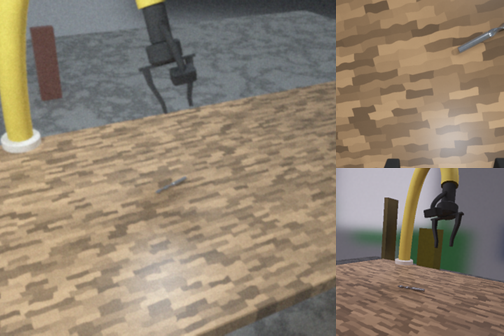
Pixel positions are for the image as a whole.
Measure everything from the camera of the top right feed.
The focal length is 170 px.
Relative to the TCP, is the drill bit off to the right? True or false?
True
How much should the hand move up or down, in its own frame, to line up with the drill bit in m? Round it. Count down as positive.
-0.05
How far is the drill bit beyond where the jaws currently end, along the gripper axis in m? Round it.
0.14
